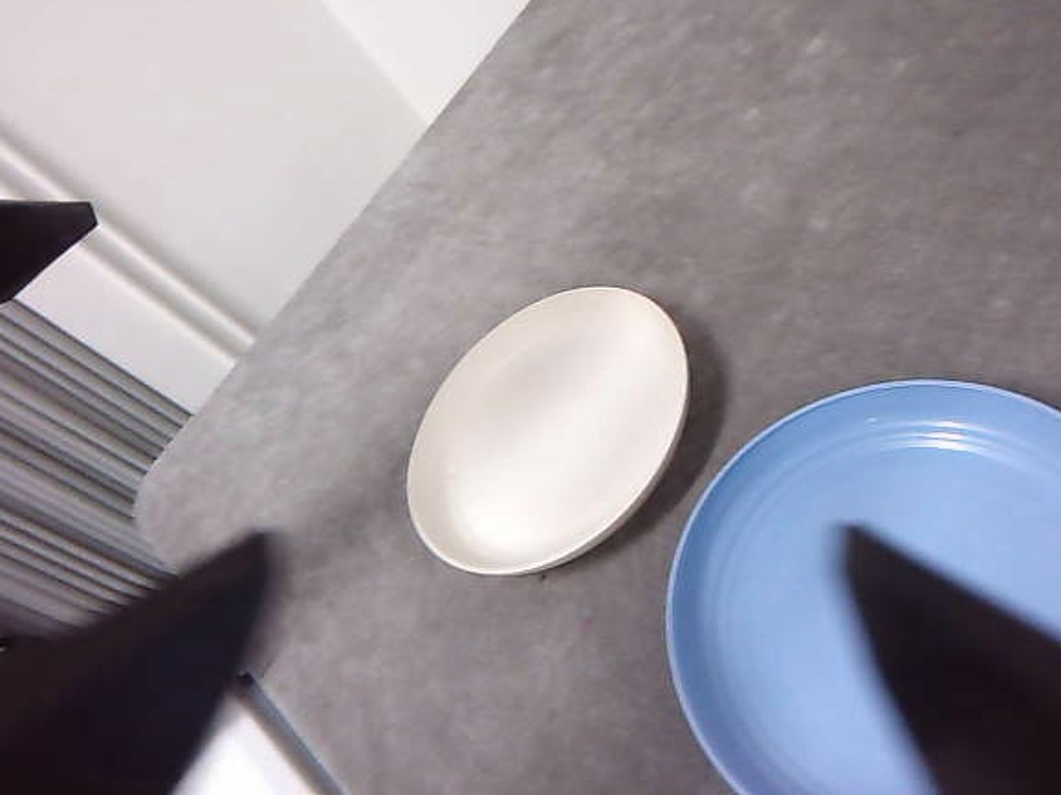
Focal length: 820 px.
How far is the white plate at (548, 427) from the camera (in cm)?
47.6
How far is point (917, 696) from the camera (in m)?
0.098
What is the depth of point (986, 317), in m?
0.398
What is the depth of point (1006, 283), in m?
0.402
